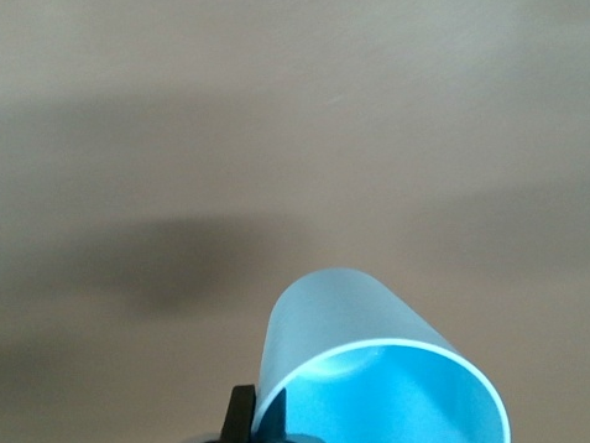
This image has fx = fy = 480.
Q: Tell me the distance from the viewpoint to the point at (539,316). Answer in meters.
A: About 0.388 meters from the camera.
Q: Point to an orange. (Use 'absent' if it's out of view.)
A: absent
